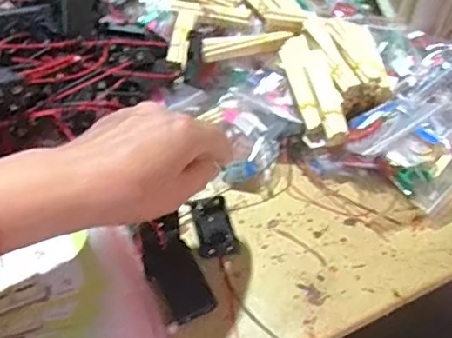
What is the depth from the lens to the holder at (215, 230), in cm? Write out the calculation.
Edges: (206, 197), (221, 257)
True size parallel to the image plane ≈ 5.2 cm
Size in the image = √((221 − 206)² + (257 − 197)²) = 62 px
Focal length ≈ 540 px
Distance = focal length × true size / size in the image = 540 × 5.2 / 62 = 45.3 cm
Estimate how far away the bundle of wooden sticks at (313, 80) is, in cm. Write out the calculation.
Edges: (291, 37), (334, 137)
True size parallel to the image plane ≈ 10.6 cm
Size in the image = √((334 − 291)² + (137 − 37)²) = 109 px
Distance = focal length × true size / size in the image = 540 × 10.6 / 109 = 52.5 cm
